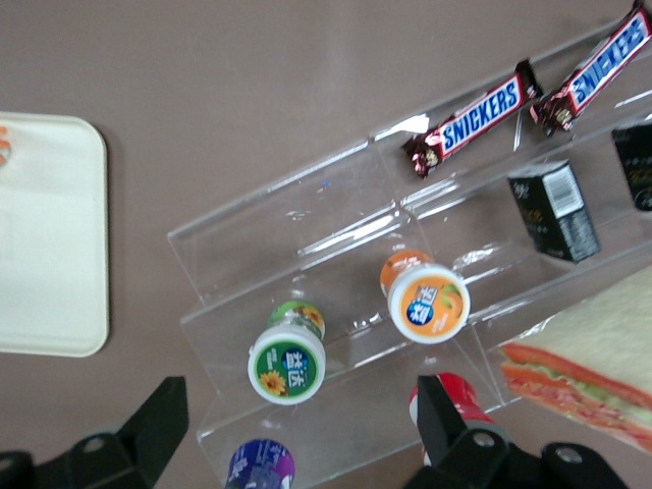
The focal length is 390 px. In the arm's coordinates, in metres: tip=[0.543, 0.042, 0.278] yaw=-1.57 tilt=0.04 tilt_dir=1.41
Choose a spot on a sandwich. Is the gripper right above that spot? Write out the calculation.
Sandwich: pixel (581, 364)
Where the gripper would land: (332, 261)
Error right in the picture ≈ 0.153 m
Error up in the picture ≈ -0.029 m
Picture right, in the arm's axes = (cos(yaw), sin(yaw)) = (cos(-1.57), sin(-1.57)) = (0.001, -1.000)
Picture up, in the arm's axes = (-sin(yaw), cos(yaw)) = (1.000, 0.001)
Move = error right · picture right + error up · picture up = 0.153 · (0.001, -1.000) + (-0.029) · (1.000, 0.001) = (-0.029, -0.153) m
Target = tip + move = (0.543, 0.042) + (-0.029, -0.153) = (0.514, -0.111) m
Distance to move = √((-0.029)² + (-0.153)²) = 0.156 m
Lined up (within 0.02 m)? 0.156 ≥ 0.02, so no
